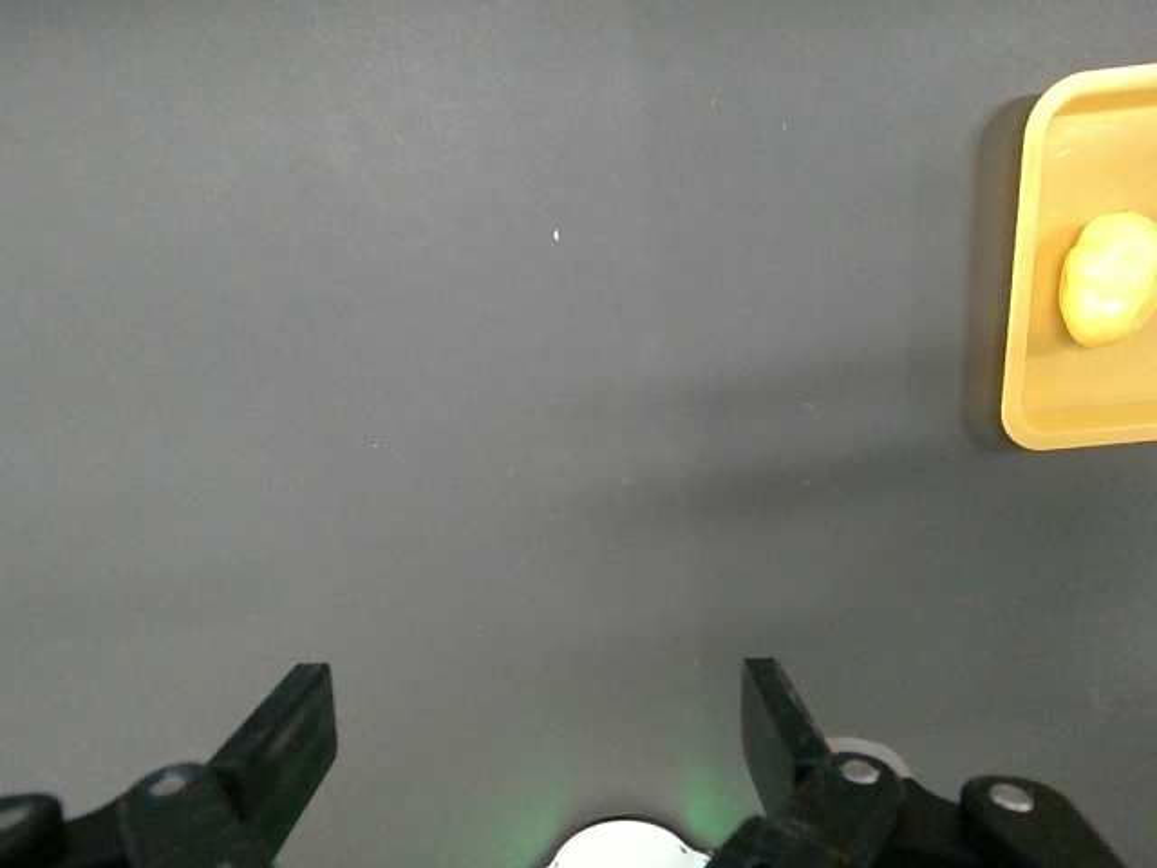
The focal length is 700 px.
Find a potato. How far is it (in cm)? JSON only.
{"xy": [1107, 277], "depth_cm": 47.8}
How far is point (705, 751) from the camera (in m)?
0.651
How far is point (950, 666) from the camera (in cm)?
62.4
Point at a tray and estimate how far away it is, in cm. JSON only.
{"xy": [1031, 389], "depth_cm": 54.4}
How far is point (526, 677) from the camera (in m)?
0.629
